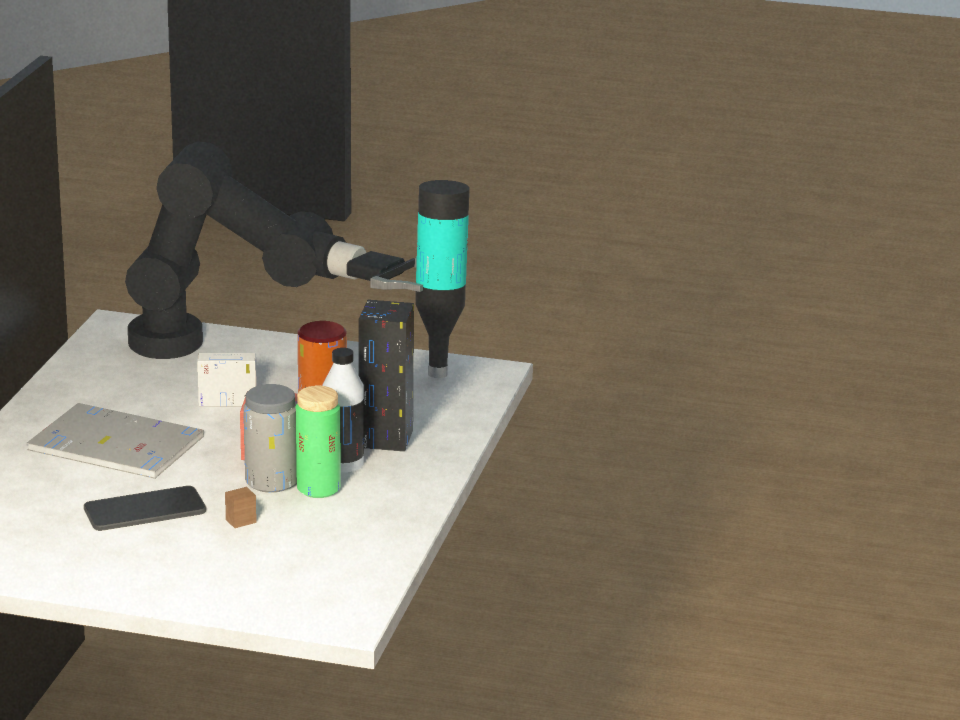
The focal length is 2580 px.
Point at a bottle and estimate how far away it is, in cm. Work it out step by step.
Location: (441, 264)
Edge pixels: (437, 377), (444, 180)
Apparent size = sqrt((444 - 437)^2 + (377 - 180)^2) = 197 px
True size: about 30.8 cm
Distance = focal length * true size / apparent size = 2580 * 30.8 / 197 = 403.4 cm
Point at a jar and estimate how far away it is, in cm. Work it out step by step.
Location: (270, 438)
Edge pixels: (269, 384), (270, 492)
Apparent size = sqrt((270 - 269)^2 + (492 - 384)^2) = 108 px
True size: about 15.2 cm
Distance = focal length * true size / apparent size = 2580 * 15.2 / 108 = 363.1 cm
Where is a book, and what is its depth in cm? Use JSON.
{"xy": [115, 440], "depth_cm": 374.8}
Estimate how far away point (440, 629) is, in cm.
454.4
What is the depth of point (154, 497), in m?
3.601
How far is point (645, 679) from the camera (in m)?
4.408
